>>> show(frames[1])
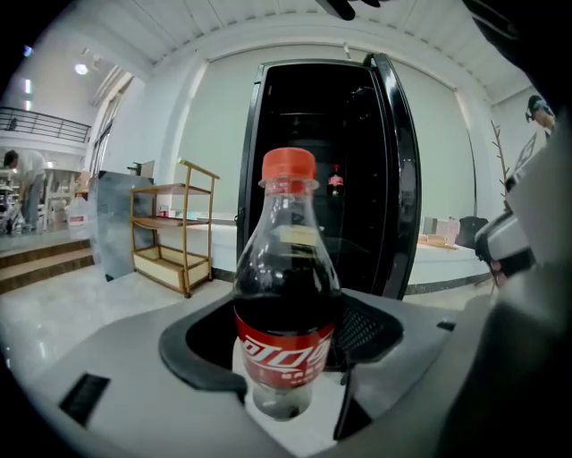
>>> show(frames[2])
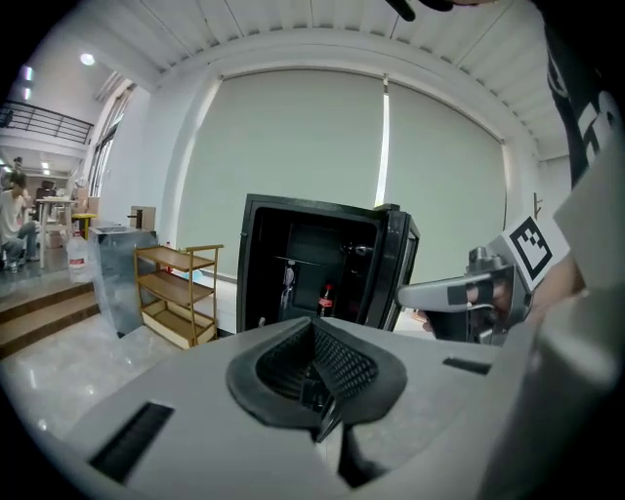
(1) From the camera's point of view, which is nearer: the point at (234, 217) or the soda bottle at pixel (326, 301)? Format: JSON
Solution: {"value": "soda bottle at pixel (326, 301)"}
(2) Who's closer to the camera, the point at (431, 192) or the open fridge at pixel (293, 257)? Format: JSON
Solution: {"value": "open fridge at pixel (293, 257)"}
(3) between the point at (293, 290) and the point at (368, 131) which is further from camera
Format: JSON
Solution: {"value": "point at (368, 131)"}
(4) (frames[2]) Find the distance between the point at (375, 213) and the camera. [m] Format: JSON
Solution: {"value_m": 0.344}
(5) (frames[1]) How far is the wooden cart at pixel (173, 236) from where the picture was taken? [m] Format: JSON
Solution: {"value_m": 0.999}
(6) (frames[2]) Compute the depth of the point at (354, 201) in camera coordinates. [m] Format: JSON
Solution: {"value_m": 1.048}
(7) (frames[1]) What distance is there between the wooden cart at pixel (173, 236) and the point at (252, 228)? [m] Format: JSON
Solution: {"value_m": 1.116}
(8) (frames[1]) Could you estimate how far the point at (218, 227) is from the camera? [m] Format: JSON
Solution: {"value_m": 1.042}
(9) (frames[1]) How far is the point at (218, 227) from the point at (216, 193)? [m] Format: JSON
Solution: {"value_m": 0.309}
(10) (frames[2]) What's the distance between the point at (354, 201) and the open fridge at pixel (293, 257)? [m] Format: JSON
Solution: {"value_m": 0.663}
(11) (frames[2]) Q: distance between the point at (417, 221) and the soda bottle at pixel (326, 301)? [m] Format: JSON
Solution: {"value_m": 0.991}
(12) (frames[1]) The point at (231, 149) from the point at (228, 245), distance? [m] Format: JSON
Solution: {"value_m": 0.817}
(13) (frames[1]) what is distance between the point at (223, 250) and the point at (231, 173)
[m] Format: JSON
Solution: {"value_m": 0.642}
